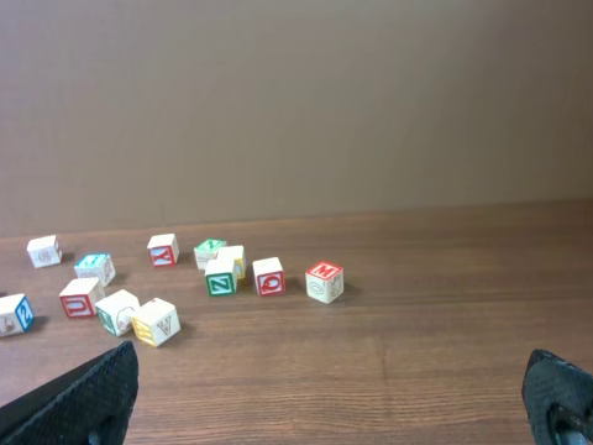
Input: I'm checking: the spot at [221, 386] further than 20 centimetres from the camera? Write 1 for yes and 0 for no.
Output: 1
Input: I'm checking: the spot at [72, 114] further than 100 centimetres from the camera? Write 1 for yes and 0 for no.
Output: 0
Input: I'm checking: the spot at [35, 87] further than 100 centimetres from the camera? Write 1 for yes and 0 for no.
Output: 0
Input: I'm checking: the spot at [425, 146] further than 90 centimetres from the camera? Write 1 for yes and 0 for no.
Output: 0
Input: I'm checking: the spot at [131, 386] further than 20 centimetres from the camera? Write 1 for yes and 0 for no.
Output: 0
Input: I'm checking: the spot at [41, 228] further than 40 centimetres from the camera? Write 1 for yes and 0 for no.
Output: 1
